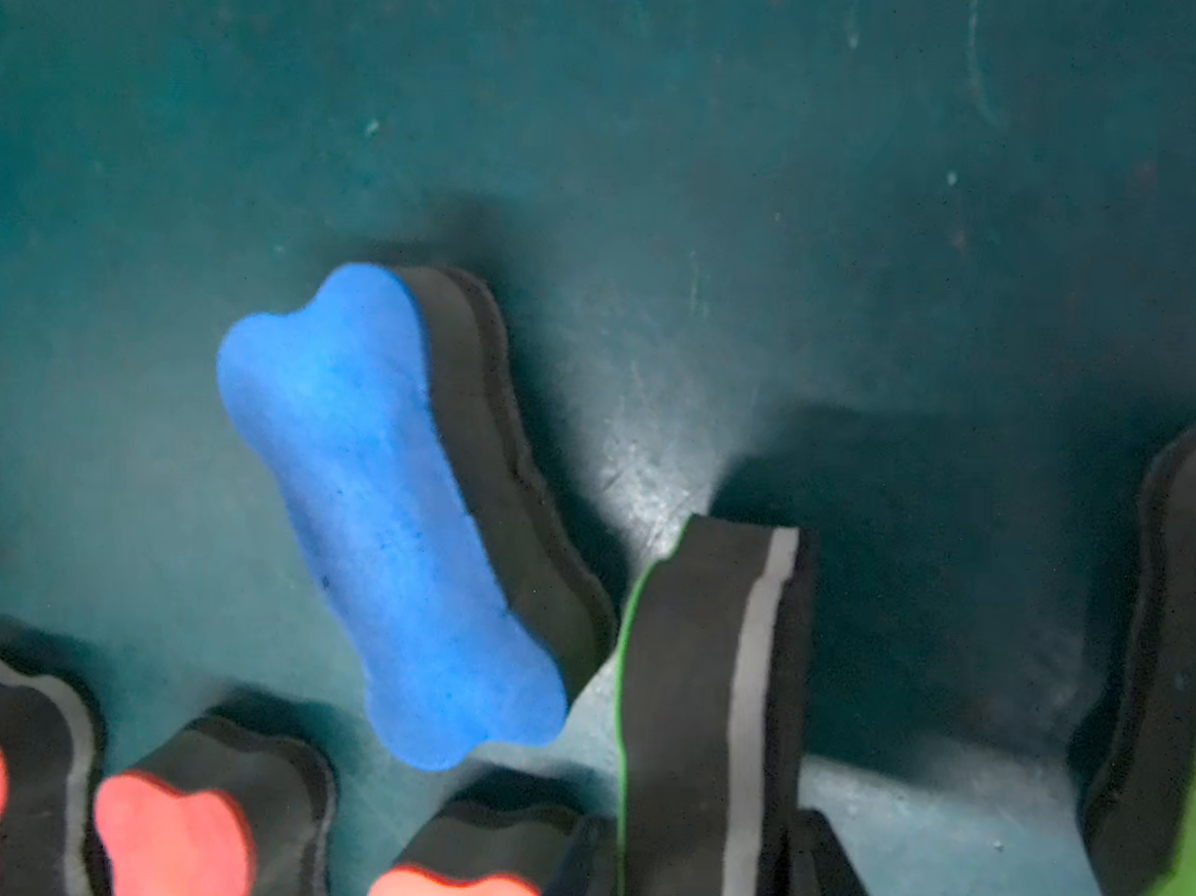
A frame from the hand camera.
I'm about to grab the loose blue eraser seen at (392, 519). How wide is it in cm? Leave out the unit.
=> 3.8
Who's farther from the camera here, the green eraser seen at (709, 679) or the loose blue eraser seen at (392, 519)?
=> loose blue eraser
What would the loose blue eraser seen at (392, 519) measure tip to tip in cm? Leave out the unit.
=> 7.2
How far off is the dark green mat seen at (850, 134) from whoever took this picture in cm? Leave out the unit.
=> 9.9
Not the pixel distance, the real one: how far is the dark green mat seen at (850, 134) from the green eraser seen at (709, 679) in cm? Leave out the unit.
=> 7.3
